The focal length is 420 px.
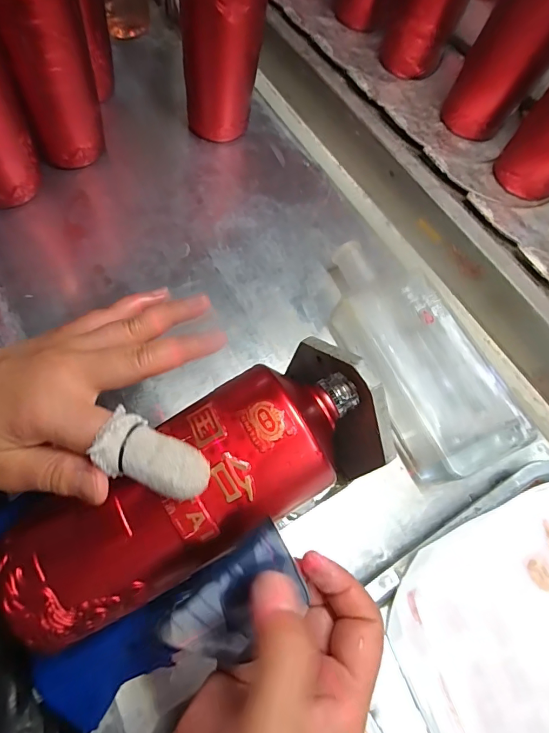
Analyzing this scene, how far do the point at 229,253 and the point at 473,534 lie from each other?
32.6 cm

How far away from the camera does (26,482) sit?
209 mm

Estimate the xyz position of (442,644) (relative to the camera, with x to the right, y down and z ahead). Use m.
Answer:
(0.117, 0.195, 0.326)

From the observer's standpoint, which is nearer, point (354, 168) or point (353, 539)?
point (353, 539)

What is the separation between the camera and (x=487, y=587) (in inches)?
13.44

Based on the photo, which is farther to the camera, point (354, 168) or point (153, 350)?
point (354, 168)

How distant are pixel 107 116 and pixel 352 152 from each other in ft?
1.045

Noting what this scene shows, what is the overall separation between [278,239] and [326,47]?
0.326 meters

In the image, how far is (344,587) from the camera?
224 mm

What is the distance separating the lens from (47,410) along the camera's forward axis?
20.2cm

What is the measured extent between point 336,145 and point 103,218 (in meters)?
0.338

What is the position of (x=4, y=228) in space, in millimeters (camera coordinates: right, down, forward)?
(-276, -141, 398)

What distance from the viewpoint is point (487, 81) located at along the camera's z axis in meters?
0.465

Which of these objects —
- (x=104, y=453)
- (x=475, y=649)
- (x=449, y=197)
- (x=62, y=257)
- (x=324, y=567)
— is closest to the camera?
(x=104, y=453)

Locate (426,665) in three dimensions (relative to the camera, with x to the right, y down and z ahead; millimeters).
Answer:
(103, 206, 321)

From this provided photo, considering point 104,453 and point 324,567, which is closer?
point 104,453

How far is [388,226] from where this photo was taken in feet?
1.739

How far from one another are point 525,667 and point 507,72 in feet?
1.805

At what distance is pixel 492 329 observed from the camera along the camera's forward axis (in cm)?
48.0

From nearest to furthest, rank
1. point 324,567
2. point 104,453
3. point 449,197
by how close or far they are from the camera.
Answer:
1. point 104,453
2. point 324,567
3. point 449,197

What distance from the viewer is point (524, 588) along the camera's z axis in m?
0.350

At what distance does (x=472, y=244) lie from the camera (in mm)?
440
